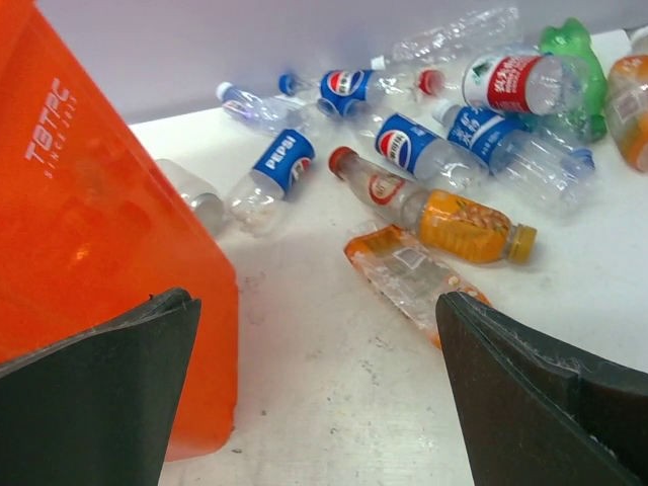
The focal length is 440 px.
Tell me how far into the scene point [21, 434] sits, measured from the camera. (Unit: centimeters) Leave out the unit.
6.3
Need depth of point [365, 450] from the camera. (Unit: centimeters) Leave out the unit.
41.7
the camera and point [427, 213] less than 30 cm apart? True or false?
False
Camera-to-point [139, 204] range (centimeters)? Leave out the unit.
35.8
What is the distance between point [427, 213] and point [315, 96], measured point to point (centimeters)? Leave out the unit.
31.2
